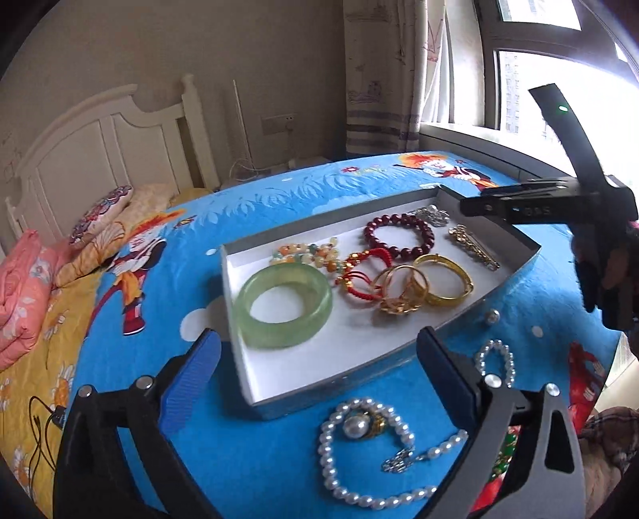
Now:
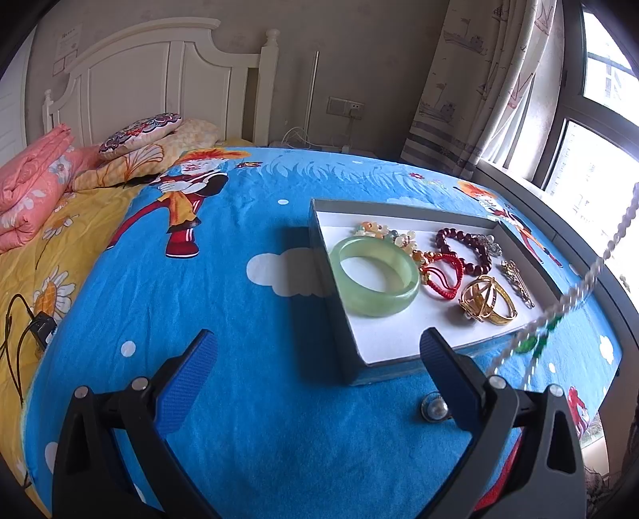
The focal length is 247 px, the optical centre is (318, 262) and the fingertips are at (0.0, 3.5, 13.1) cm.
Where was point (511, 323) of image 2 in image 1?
[467, 300]
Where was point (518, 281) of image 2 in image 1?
[474, 244]
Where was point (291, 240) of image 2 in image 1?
[215, 290]
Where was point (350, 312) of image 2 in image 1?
[263, 349]
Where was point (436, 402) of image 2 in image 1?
[349, 421]
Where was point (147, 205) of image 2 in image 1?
[106, 292]
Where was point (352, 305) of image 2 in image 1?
[260, 343]
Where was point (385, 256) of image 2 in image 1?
[299, 277]
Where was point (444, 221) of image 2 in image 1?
[374, 211]
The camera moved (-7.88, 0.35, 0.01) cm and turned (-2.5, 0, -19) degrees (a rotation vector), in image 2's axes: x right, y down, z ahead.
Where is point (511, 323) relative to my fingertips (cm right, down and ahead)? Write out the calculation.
In image 1: (467, 300)
Lens distortion: too large to triangulate
Depth by eye: about 18.3 cm
Right of the camera: about 18.9 cm
Down from the camera: about 6.0 cm
From the fingertips = (right, down, depth) - fingertips = (18.9, 6.0, 18.3) - (0.0, 3.5, 13.1) = (18.9, 2.5, 5.2) cm
Is that point where the fingertips would close? no
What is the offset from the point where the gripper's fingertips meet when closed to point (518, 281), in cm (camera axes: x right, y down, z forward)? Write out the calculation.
In image 1: (474, 244)
Lens distortion: too large to triangulate
Depth by eye: about 22.9 cm
Right of the camera: about 24.6 cm
Down from the camera: about 2.3 cm
From the fingertips = (right, down, depth) - fingertips = (24.6, 2.3, 22.9) - (0.0, 3.5, 13.1) = (24.6, -1.2, 9.8) cm
Is that point where the fingertips would close? no
